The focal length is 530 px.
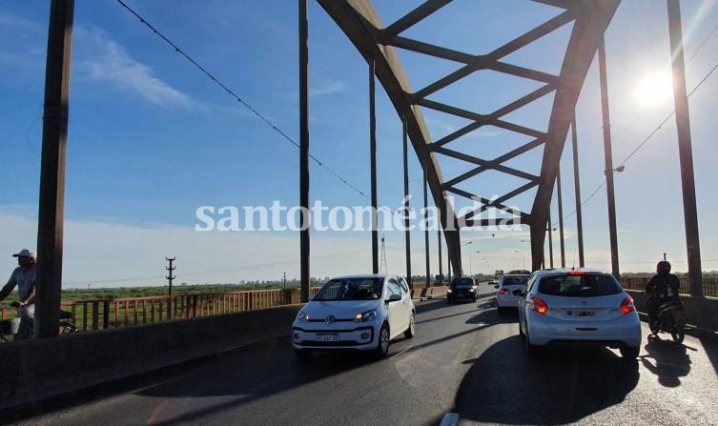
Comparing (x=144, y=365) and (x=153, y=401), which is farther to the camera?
(x=144, y=365)

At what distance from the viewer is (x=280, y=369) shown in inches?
336

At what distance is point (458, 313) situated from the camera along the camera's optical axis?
2227cm

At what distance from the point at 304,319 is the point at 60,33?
5.76 m

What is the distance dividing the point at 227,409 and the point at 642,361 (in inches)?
262

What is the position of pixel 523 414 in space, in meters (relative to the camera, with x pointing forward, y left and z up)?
(5.51, -1.70, -2.09)

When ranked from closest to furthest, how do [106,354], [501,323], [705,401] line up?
[705,401], [106,354], [501,323]

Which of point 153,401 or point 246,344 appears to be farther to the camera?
point 246,344

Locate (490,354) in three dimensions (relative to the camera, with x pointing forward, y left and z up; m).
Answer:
(9.82, -2.43, -2.61)

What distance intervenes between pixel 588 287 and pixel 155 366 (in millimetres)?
7017

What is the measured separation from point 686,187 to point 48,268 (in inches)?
571

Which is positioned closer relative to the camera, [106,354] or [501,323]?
[106,354]

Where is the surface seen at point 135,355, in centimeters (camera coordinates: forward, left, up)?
(823, 345, -220)

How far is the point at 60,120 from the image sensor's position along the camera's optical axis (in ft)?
24.0

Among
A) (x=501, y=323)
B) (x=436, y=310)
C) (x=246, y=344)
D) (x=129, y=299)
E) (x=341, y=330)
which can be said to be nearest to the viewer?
(x=341, y=330)

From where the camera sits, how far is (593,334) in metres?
8.20

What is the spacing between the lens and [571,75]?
39.1 meters

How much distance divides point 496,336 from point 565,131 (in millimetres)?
41585

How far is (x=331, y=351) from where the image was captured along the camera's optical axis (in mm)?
9102

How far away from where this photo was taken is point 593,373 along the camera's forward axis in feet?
25.3

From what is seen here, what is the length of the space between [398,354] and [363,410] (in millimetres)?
4416

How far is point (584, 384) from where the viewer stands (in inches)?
272

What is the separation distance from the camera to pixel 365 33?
33.9 meters
